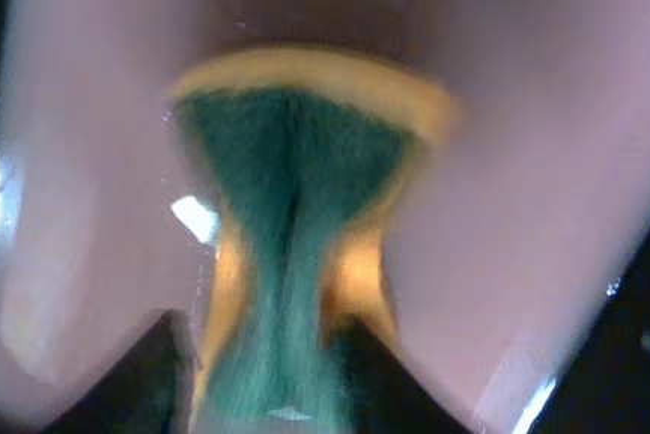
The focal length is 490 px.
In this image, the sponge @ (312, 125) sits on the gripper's right.
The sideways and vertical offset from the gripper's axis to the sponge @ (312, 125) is 1.0 cm right and 3.8 cm up.
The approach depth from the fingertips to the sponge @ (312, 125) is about 1.4 cm.
